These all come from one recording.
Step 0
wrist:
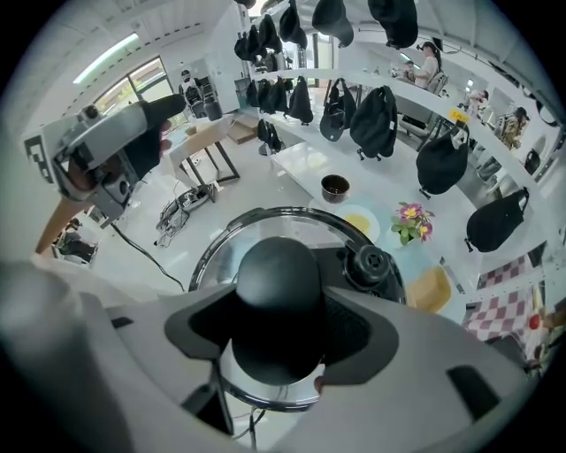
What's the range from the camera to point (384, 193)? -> 16.5 inches
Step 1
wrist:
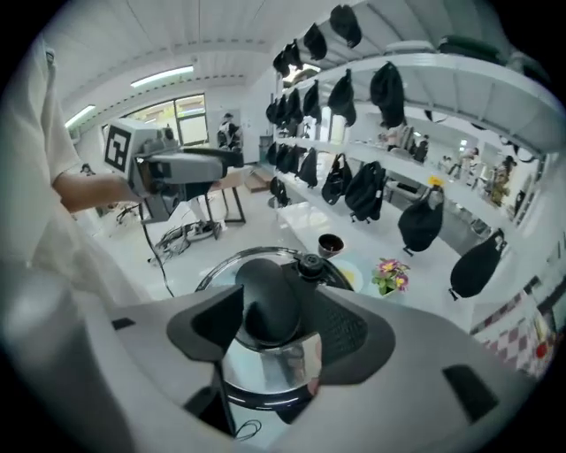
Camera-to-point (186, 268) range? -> 46.4 inches
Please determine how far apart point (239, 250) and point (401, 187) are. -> 72.5 inches
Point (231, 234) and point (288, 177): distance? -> 39.2 inches
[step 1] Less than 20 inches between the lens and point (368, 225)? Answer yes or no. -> No
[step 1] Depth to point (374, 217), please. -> 21.4 inches
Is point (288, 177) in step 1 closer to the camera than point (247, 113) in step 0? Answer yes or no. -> Yes
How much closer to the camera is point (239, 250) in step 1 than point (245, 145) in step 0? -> 32.6 inches
